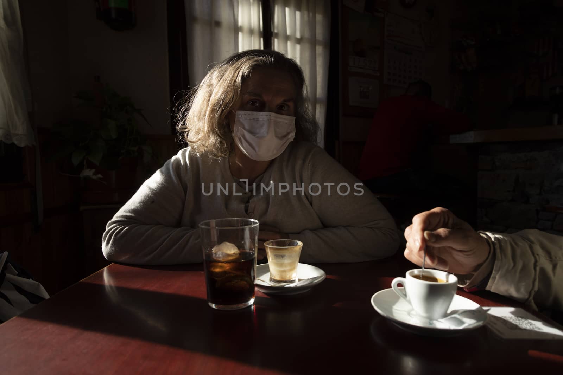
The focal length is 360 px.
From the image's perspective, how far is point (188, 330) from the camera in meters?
0.57

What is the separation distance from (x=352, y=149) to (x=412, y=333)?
3282 millimetres

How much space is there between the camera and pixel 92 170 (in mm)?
2234

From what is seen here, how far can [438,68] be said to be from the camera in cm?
438

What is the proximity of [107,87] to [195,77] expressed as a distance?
71cm

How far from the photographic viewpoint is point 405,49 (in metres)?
4.08

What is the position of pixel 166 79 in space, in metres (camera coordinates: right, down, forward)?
(-0.88, -0.83, 2.77)

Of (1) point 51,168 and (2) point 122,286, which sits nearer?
(2) point 122,286

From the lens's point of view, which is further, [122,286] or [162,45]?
[162,45]

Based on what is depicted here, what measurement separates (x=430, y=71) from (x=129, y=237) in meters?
4.28

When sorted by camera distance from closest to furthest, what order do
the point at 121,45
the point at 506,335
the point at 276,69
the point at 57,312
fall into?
1. the point at 506,335
2. the point at 57,312
3. the point at 276,69
4. the point at 121,45

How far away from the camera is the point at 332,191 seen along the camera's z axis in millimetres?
1231

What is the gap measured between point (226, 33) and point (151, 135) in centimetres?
105

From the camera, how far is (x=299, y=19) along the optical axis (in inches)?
130

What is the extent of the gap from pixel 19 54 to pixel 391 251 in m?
2.02

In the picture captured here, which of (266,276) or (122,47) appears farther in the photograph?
(122,47)

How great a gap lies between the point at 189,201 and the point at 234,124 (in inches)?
13.0

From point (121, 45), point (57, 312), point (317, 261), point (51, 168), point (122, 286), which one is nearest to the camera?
point (57, 312)

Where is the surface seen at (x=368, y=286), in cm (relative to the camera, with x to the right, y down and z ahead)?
(19, 21, 78)

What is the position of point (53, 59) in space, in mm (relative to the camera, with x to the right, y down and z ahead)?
(-1488, -839, 2352)

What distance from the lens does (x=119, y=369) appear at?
462 millimetres

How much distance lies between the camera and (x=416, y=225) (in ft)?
2.44

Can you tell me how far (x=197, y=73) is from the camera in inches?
113
